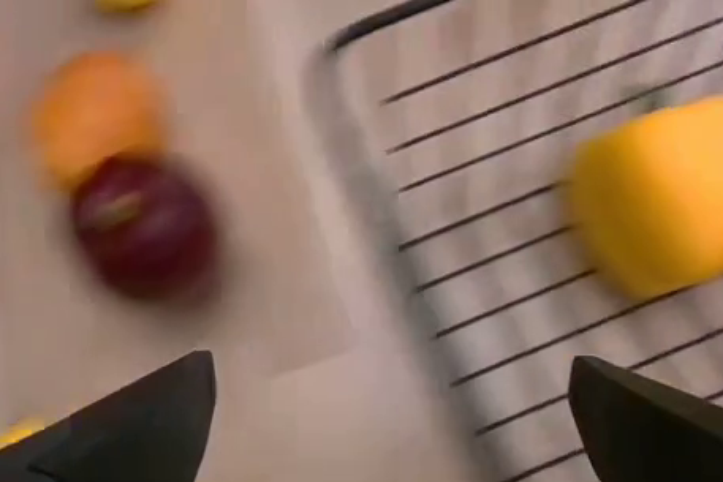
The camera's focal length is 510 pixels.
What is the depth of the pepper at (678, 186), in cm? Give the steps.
Physical span ≈ 7.4 cm
Endpoints: (651, 112), (713, 278)
Span in pixels = √((713 - 651)² + (278 - 112)²) = 177 px
Distance from the camera = focal length · physical span / span in pixels = 510 · 7.4 / 177 = 21.3 cm
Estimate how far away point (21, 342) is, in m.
0.28
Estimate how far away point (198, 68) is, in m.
0.33
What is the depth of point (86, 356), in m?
0.28
